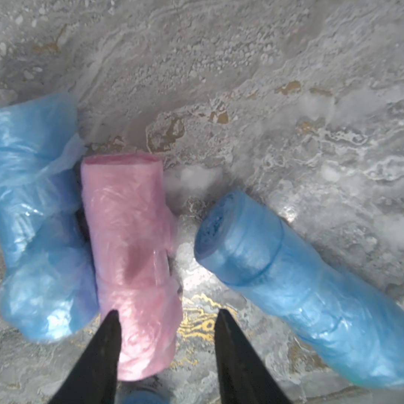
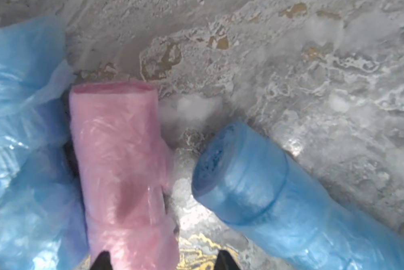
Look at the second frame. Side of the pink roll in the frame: left.
